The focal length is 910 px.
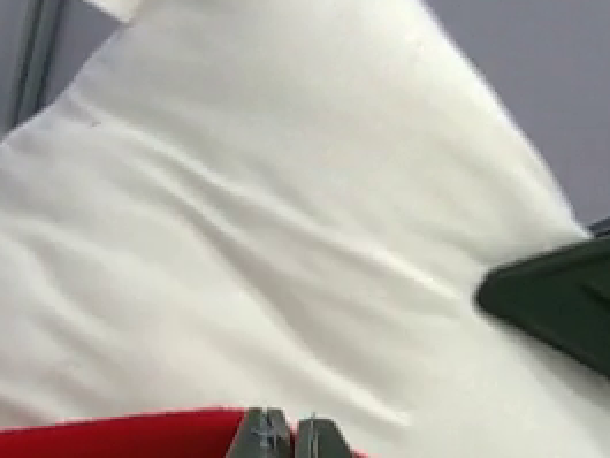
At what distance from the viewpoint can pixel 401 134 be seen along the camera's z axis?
296 millimetres

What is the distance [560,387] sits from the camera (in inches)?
11.75

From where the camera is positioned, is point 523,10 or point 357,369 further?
point 523,10

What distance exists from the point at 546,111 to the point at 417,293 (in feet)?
1.551

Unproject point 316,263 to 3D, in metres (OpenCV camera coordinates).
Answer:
(0.004, 0.011, 0.277)

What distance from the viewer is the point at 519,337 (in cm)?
29.8

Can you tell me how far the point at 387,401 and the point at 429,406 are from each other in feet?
0.045

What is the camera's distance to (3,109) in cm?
105.2

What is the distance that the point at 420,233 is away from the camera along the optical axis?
29.2cm

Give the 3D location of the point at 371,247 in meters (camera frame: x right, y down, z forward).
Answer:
(0.021, 0.006, 0.283)

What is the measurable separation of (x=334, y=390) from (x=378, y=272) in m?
0.040

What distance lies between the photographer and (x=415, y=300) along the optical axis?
28.3cm

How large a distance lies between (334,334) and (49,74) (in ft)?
2.707

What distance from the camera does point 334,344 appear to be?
273 mm

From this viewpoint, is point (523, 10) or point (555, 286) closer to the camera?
point (555, 286)

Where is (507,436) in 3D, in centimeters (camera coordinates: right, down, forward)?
(6.5, 6.6, 28.2)

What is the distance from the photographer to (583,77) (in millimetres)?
693

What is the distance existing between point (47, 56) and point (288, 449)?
37.60 inches

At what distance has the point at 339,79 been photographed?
296mm

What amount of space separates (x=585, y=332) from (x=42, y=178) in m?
0.180
